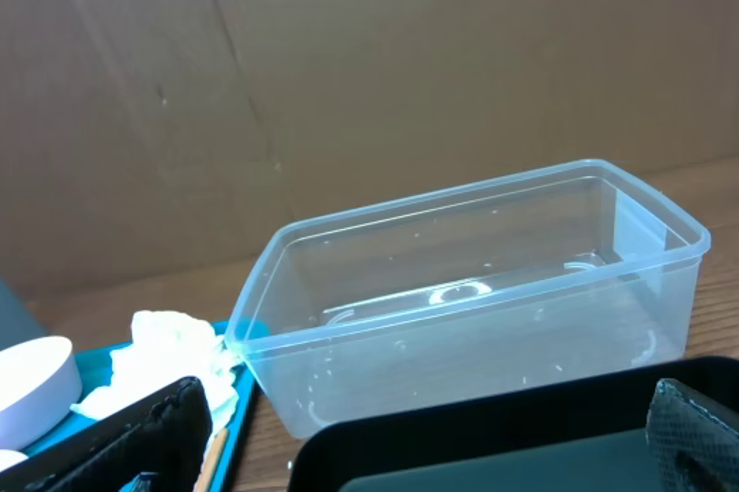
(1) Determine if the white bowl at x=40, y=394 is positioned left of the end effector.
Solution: Yes
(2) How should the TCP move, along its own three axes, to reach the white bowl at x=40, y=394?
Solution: 12.0 inches left, 7.6 inches down and 7.9 inches forward
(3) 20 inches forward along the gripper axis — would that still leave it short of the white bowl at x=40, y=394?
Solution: No
